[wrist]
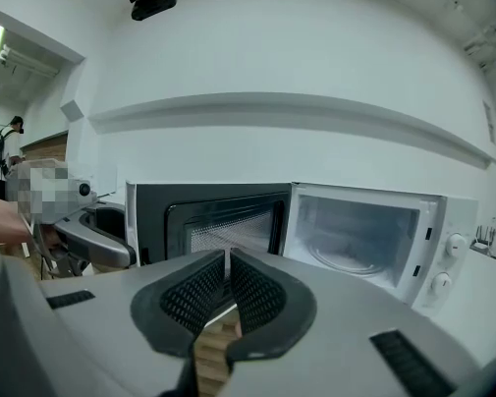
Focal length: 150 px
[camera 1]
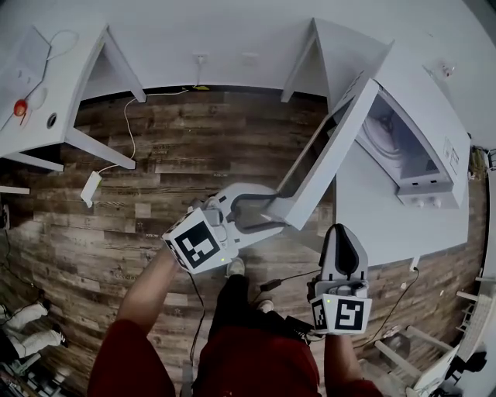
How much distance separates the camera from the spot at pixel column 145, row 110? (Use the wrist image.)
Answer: Around 0.85 meters.
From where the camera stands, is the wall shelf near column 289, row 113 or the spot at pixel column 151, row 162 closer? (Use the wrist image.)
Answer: The wall shelf near column 289, row 113.
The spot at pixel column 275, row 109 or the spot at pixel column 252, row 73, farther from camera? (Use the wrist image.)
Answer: The spot at pixel column 275, row 109.
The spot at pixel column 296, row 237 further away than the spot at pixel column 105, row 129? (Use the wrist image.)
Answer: No.
